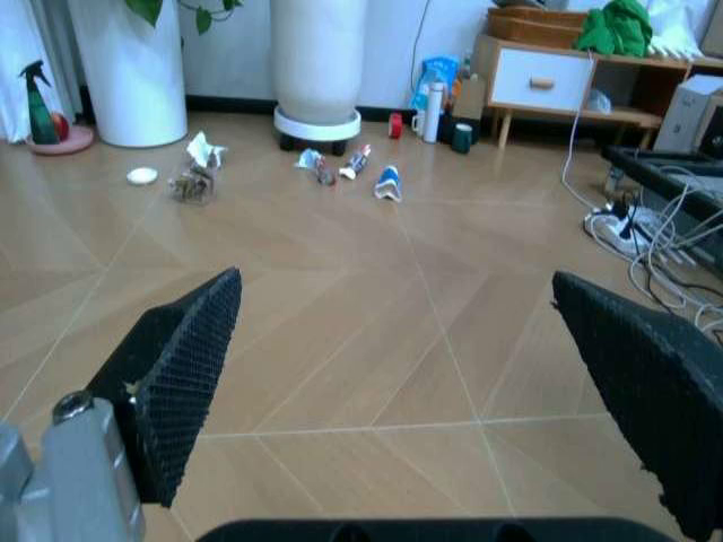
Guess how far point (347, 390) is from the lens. roughly 2.3ft
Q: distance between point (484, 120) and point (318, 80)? roughly 3.7ft
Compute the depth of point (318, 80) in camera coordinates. roughly 4.7ft
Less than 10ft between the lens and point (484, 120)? yes
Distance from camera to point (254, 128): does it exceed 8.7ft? no
